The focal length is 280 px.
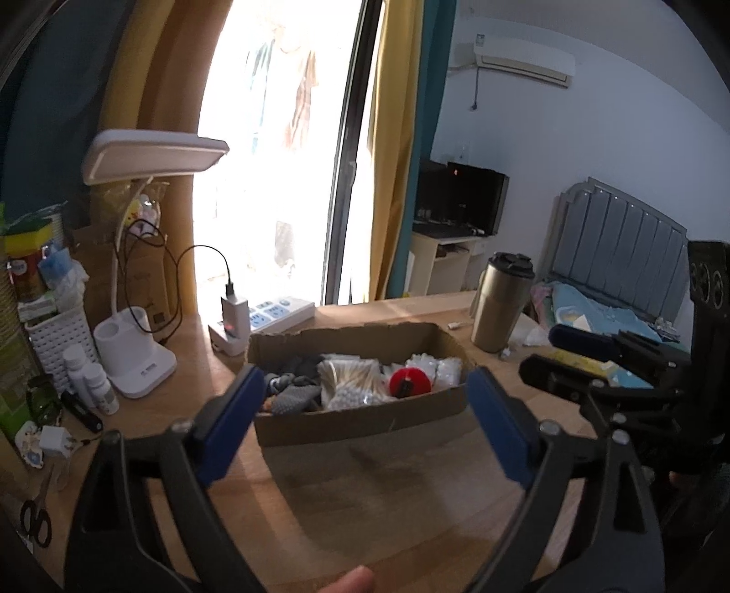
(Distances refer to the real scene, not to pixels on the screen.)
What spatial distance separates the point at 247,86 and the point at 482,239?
166.8 cm

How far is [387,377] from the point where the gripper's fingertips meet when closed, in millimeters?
216

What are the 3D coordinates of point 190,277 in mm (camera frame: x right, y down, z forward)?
(-354, -37, 498)

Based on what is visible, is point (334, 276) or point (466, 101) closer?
point (334, 276)

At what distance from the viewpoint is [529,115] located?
1536mm

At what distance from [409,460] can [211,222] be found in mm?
1406

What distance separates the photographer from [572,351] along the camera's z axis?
0.161 metres

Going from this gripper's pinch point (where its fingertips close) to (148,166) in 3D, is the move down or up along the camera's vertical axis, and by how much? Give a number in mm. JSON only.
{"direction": "up", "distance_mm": 137}

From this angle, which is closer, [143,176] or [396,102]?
[143,176]

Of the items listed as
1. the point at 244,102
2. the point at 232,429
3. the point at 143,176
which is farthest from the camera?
the point at 244,102

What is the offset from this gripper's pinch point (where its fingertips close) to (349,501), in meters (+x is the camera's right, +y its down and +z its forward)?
(-0.012, 0.158, 0.078)

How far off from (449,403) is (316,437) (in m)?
0.153

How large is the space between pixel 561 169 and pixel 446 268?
127.8 cm

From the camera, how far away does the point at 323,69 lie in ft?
4.177

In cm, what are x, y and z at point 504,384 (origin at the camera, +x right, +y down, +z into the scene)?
(22.2, 14.0, 38.3)

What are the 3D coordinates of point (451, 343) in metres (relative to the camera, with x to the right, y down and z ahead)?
(0.122, 0.066, 0.368)

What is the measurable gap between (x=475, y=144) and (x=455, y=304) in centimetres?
180.3

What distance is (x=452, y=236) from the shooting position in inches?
55.10

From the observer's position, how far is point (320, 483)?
0.224 metres

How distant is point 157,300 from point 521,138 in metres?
2.331

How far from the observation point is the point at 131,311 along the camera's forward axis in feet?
0.864

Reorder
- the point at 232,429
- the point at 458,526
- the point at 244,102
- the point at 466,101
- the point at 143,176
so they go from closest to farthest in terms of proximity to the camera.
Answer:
the point at 232,429, the point at 143,176, the point at 458,526, the point at 244,102, the point at 466,101

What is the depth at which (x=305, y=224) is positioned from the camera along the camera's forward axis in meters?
1.431

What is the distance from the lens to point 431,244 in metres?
1.316

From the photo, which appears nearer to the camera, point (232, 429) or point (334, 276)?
point (232, 429)

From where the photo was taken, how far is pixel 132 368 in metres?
0.269

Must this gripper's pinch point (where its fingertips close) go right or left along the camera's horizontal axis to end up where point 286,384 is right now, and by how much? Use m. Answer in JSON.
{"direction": "left", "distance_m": 0.079}
